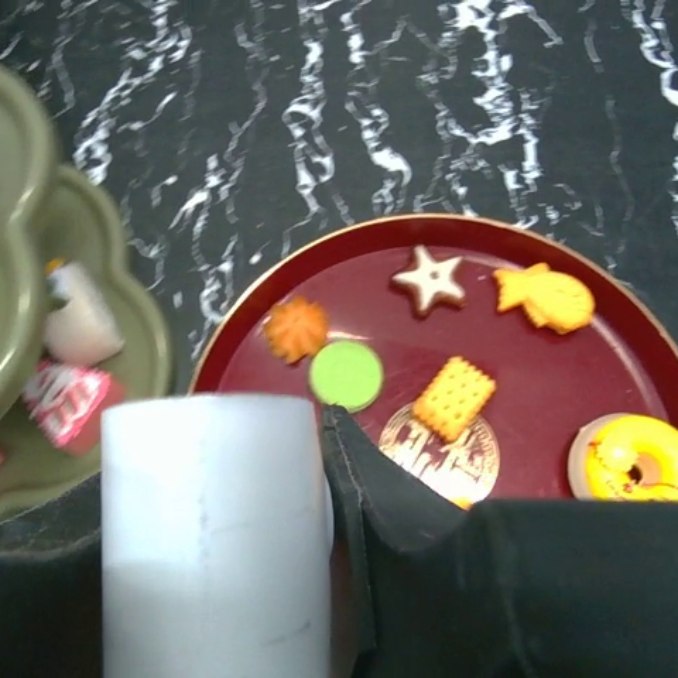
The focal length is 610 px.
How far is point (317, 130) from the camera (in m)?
0.453
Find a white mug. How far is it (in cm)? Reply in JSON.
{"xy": [215, 500], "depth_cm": 8.1}
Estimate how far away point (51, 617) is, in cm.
5.8
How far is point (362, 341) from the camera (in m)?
0.391
